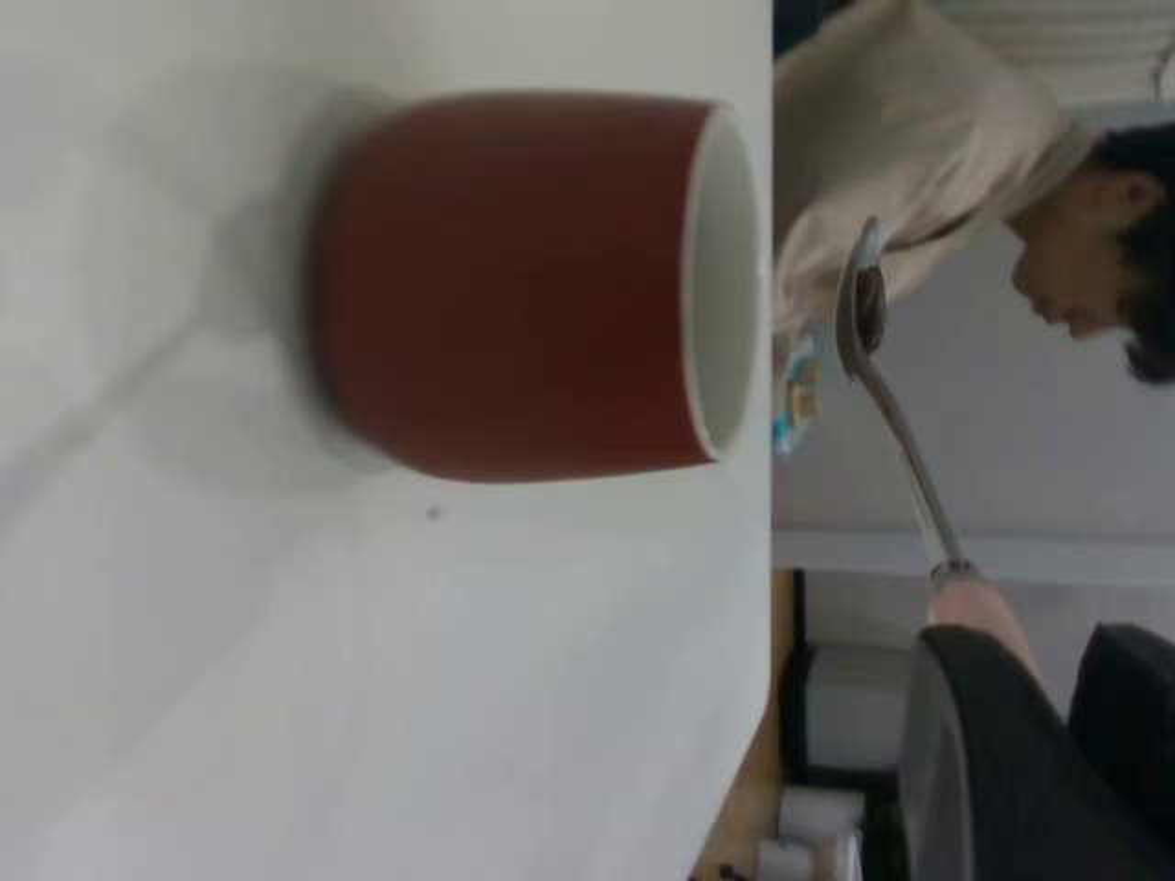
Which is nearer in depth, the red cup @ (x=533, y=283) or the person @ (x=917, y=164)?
It looks like the red cup is nearer.
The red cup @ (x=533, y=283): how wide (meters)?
Best guess: 0.114 meters.
